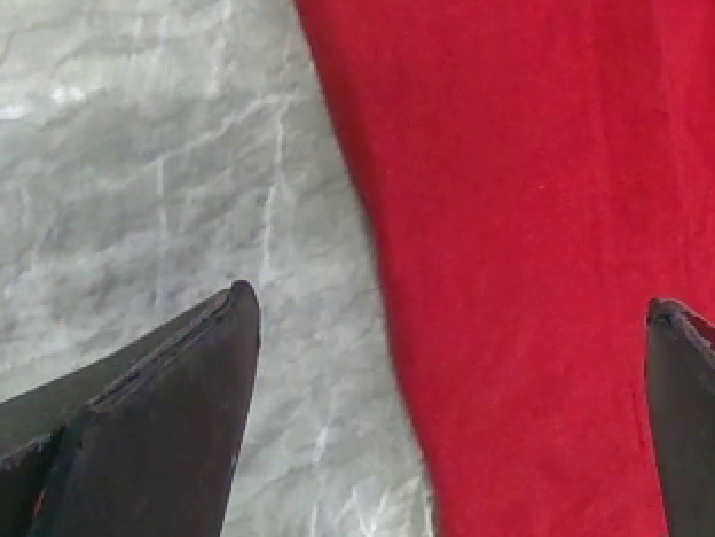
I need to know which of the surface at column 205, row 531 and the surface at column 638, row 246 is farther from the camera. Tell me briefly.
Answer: The surface at column 638, row 246, it's more distant.
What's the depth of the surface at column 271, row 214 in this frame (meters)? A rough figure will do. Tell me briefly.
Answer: About 0.25 metres.
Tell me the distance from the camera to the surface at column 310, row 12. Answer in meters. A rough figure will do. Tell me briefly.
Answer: Its depth is about 0.24 metres.
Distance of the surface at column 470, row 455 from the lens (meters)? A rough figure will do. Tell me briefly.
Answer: Depth: 0.30 metres.
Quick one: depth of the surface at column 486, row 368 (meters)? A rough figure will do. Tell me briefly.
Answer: Maybe 0.29 metres.
